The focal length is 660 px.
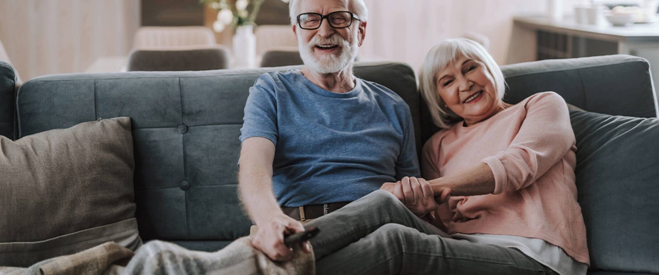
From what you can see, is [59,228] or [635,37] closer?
[59,228]

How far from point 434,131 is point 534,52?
3465 millimetres

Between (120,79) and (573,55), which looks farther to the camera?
(573,55)

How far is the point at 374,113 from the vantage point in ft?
6.06

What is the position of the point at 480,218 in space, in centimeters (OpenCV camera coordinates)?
(39, 21, 169)

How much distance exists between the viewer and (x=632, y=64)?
6.68 feet

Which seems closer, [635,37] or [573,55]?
[635,37]

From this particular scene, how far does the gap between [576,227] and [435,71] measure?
1.88 feet

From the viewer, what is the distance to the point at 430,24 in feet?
16.9

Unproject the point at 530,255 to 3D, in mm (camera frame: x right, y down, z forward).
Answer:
(469, 276, 1544)

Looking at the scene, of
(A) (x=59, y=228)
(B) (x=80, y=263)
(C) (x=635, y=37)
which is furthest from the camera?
(C) (x=635, y=37)

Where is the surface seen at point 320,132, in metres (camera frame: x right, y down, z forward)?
(-0.02, -0.01, 1.76)

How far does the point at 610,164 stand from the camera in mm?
1697

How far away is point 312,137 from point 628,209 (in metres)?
0.82

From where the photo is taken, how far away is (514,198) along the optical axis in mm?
1657

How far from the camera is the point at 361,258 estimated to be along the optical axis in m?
1.37

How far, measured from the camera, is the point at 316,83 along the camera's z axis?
72.9 inches

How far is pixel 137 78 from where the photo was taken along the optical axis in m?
1.87

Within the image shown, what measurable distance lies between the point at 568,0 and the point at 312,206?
3995mm

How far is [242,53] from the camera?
136 inches

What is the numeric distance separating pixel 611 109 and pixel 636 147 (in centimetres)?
32

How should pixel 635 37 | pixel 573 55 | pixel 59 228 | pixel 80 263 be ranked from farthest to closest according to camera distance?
pixel 573 55, pixel 635 37, pixel 59 228, pixel 80 263

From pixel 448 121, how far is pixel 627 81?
579 mm
